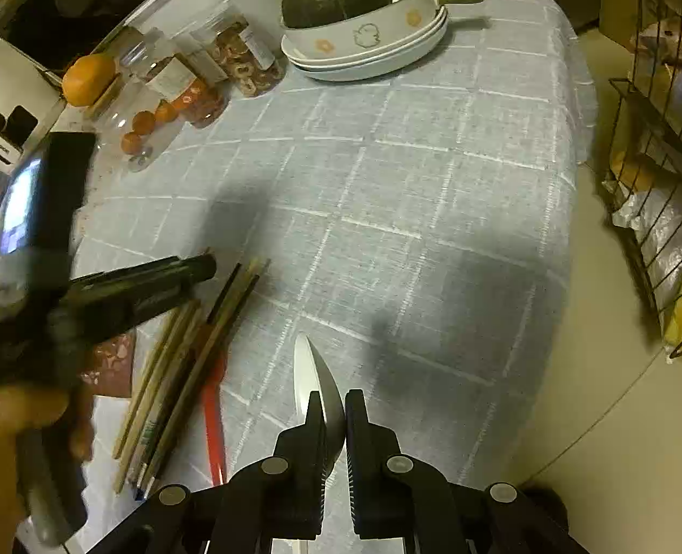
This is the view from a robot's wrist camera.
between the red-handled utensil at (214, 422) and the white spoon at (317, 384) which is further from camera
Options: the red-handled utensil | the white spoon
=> the red-handled utensil
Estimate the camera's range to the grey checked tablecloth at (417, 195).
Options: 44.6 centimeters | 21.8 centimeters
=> 21.8 centimeters
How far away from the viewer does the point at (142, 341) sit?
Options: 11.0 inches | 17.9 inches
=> 11.0 inches
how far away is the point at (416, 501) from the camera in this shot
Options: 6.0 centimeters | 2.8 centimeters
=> 6.0 centimeters
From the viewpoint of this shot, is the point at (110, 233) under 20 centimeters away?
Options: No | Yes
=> No
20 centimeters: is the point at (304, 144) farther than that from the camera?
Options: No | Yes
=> Yes
